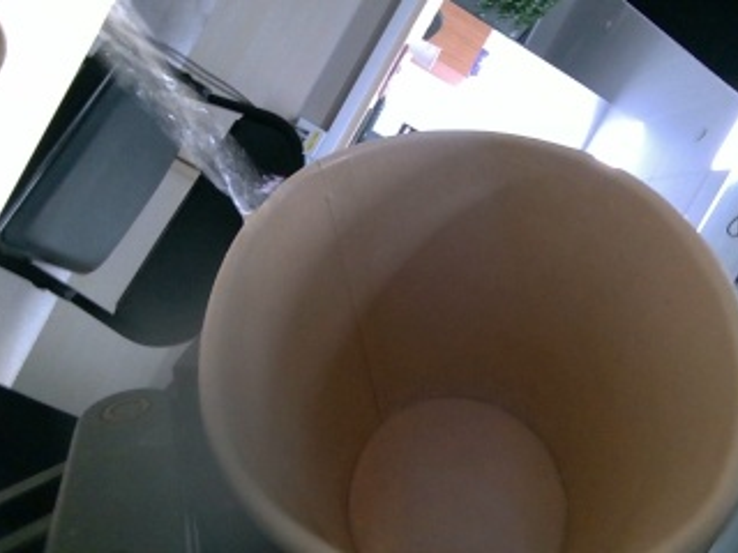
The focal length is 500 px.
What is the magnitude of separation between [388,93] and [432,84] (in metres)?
0.989

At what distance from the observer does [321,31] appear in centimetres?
139.8

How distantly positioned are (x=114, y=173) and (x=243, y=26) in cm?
66.9

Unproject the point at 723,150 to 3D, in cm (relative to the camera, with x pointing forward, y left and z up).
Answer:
(238.3, -177.3, 63.0)

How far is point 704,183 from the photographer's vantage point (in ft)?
7.656

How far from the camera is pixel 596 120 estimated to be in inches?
100.90

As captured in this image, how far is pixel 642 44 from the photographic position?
2466 mm

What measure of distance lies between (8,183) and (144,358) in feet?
4.908

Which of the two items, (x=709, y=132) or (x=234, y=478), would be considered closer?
(x=234, y=478)

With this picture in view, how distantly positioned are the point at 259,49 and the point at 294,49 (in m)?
0.094

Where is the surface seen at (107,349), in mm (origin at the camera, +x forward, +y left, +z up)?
(1702, 862, -240)

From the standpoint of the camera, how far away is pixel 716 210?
6.913 feet

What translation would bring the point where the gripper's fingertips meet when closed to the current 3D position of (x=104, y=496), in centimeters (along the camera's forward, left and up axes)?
(-5.6, 4.5, -1.6)

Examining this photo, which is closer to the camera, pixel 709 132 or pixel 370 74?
pixel 370 74

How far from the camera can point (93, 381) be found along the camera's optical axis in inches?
67.58

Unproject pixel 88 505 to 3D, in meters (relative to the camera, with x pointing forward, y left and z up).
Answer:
(0.055, 0.030, -0.024)

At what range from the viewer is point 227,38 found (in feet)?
4.572

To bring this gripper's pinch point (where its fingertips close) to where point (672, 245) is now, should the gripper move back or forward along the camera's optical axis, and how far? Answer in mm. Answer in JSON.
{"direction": "back", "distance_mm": 31}

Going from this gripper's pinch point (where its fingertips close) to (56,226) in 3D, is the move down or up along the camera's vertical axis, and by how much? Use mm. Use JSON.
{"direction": "up", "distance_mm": 94}

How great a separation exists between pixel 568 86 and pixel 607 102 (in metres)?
0.218

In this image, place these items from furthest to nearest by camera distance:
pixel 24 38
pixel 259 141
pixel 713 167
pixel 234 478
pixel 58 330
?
pixel 713 167
pixel 58 330
pixel 259 141
pixel 24 38
pixel 234 478

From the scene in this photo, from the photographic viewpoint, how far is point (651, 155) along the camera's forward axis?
8.267 feet

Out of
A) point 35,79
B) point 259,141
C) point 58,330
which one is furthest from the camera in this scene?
point 58,330

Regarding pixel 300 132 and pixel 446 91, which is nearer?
pixel 300 132

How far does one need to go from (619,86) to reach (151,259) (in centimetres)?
250.9

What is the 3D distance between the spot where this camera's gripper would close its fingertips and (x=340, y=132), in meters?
1.379

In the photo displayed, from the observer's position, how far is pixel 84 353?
5.580 feet
